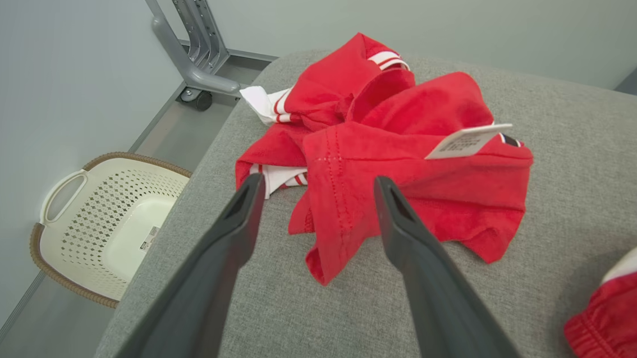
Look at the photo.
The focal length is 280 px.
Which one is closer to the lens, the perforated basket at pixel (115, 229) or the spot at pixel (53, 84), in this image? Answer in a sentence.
When the perforated basket at pixel (115, 229) and the spot at pixel (53, 84) are compared by distance to the camera, the closer is the spot at pixel (53, 84).

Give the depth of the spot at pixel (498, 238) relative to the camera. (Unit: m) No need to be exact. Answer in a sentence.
In camera coordinates, the spot at pixel (498, 238) has a depth of 0.16 metres.

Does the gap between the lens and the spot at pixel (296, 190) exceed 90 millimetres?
Yes

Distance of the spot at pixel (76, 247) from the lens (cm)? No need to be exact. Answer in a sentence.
The spot at pixel (76, 247) lies at roughly 51 centimetres from the camera.

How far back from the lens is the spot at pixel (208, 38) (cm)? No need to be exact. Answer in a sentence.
The range from the camera to the spot at pixel (208, 38) is 68 centimetres.

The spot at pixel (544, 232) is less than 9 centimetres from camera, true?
No

